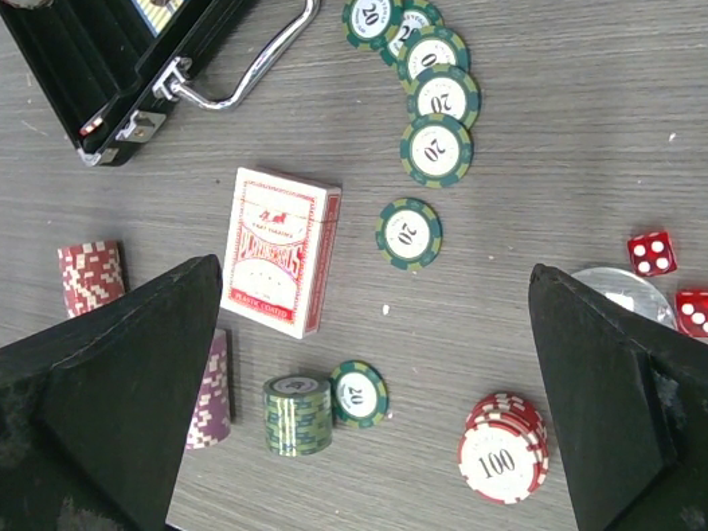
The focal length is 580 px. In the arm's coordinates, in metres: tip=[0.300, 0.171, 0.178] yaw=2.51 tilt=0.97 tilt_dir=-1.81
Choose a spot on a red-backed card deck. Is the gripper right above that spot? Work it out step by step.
Red-backed card deck: at (281, 250)
Going straight down, the gripper lands at: (534, 240)
Offset right in the image ≈ -0.144 m
Offset up in the image ≈ -0.011 m
Image right, in the arm's axes = (cos(yaw), sin(yaw)) = (cos(2.51), sin(2.51)) = (-0.807, 0.590)
Image up, in the arm's axes = (-sin(yaw), cos(yaw)) = (-0.590, -0.807)
Move = offset right × image right + offset up × image up = -0.144 × (-0.807, 0.590) + (-0.011) × (-0.590, -0.807) = (0.123, -0.076) m
New position = tip + move = (0.300, 0.171) + (0.123, -0.076) = (0.423, 0.095) m
Length of the move = √(0.123² + (-0.076)²) = 0.145 m
Lined up (within 0.02 m)? 0.145 ≥ 0.02, so no
